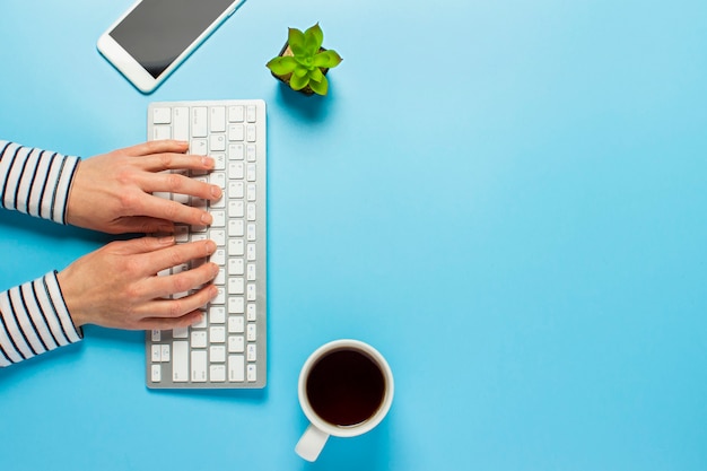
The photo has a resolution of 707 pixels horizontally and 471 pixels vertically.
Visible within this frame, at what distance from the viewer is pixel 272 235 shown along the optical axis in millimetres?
759

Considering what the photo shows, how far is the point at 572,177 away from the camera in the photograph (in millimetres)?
782

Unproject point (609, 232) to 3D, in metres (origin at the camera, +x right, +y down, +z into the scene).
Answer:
(0.35, 0.00, 0.78)

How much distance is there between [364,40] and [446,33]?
0.11 metres

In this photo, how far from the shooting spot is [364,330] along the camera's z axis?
76 cm

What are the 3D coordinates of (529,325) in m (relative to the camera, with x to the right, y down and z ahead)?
(0.24, 0.12, 0.77)

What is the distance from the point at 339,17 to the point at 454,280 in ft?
1.28

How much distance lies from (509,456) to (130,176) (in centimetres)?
61

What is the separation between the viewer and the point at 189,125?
740 millimetres

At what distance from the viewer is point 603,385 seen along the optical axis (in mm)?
774

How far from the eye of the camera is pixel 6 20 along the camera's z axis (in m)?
0.77

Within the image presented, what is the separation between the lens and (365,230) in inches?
30.1

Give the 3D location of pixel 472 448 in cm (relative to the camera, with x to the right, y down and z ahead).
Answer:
(16, 29, 76)

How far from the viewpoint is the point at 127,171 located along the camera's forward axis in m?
0.71

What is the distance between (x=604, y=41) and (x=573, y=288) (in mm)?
343

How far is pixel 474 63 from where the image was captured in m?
0.78

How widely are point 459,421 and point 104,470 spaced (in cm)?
47

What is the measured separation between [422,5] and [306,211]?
32 cm
